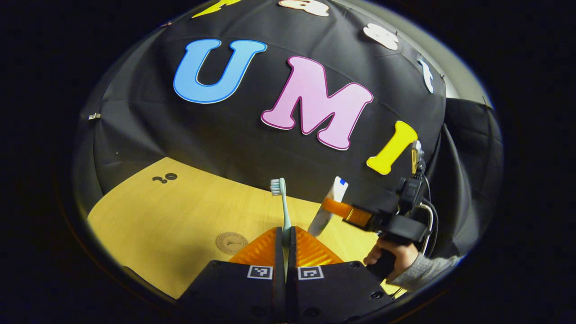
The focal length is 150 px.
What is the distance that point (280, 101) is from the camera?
0.362 meters

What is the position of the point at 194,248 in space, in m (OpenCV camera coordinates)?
(-0.225, 0.229, 0.235)

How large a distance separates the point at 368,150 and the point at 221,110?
0.493 meters

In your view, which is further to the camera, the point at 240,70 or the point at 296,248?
the point at 240,70

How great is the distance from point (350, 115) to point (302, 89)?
0.167 m

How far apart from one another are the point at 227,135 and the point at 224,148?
53mm

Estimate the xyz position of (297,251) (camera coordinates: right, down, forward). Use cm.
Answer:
(0.7, 7.0, 8.5)

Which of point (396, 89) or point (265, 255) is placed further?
point (396, 89)

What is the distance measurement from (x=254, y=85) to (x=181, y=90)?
26.3 centimetres

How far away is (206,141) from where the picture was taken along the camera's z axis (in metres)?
0.416

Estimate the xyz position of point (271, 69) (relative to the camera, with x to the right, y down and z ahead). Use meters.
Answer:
(-0.045, -0.303, 0.321)

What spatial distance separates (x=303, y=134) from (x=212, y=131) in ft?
0.925

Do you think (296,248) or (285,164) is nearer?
(296,248)

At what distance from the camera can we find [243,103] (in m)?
0.363

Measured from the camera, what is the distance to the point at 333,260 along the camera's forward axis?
0.069 m

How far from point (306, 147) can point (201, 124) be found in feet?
1.130

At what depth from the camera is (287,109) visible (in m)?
0.372

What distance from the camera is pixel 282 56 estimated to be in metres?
0.302

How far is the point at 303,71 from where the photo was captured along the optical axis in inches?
12.75

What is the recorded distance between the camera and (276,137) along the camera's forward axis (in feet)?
1.349

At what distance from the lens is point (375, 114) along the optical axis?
37.5cm
